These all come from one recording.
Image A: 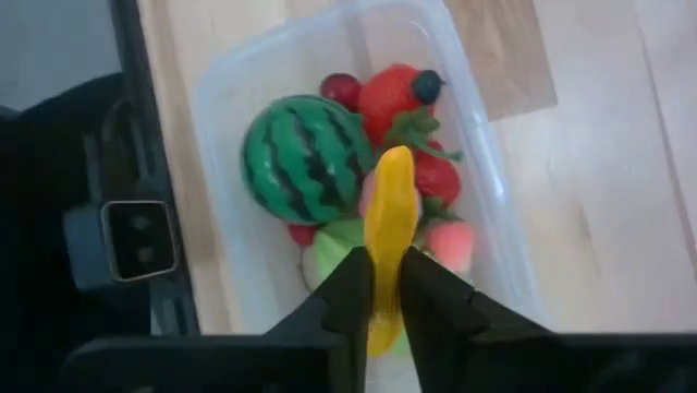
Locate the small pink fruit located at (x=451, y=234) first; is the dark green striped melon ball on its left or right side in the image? left
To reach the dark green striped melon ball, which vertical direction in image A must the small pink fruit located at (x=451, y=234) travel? up
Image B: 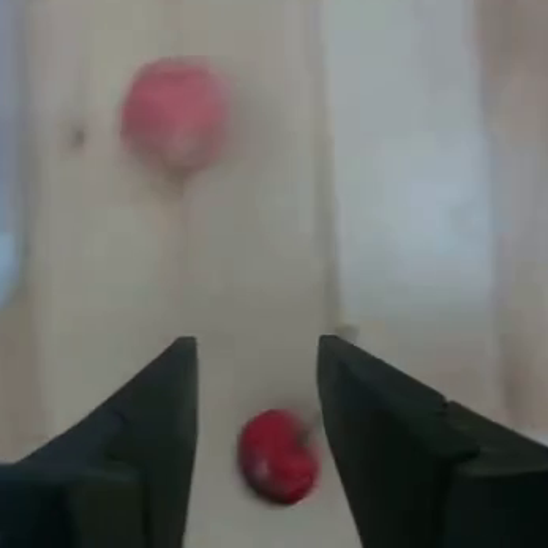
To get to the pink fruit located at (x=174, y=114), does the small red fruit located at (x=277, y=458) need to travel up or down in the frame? up
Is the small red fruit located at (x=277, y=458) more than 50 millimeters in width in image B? no
